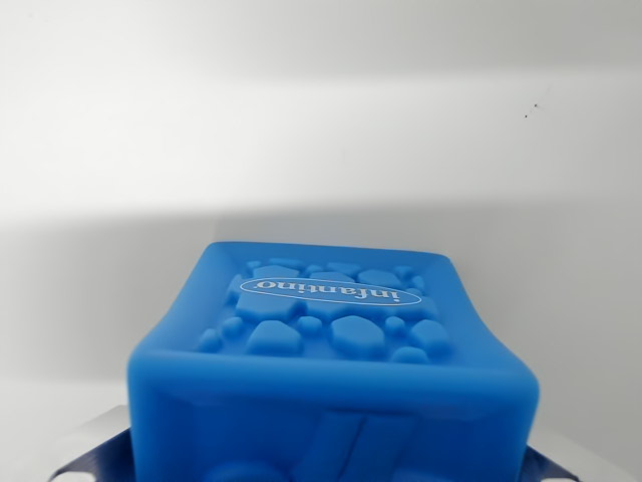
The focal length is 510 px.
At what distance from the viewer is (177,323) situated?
0.08 m

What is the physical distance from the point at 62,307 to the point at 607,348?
5.05 inches

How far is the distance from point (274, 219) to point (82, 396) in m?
0.07

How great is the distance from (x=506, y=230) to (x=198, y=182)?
0.07 m

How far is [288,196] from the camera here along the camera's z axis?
0.11 m

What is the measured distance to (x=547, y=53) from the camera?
0.10 metres

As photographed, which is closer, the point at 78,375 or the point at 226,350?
the point at 226,350

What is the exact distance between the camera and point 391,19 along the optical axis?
0.10 meters

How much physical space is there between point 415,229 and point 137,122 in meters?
0.06

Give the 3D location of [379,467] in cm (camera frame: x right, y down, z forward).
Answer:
(0.7, 3.2, 7.3)

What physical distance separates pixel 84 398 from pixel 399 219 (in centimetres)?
8.7

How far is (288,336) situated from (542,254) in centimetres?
6.9

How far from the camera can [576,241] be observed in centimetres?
11.5

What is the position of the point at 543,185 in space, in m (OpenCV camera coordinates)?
(0.047, -0.012, 0.111)

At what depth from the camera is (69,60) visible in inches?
4.04

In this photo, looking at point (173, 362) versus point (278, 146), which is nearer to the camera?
point (173, 362)

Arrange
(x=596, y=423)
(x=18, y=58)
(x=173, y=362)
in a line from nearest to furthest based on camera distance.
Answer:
(x=173, y=362) → (x=18, y=58) → (x=596, y=423)

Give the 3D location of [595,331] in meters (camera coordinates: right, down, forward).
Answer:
(0.063, 0.021, 0.121)

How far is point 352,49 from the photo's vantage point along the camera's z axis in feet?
0.34

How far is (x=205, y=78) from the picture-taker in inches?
4.09

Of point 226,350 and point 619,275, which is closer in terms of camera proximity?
point 226,350

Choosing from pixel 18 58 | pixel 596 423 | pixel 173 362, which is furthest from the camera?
pixel 596 423

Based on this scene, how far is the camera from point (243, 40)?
0.10 meters
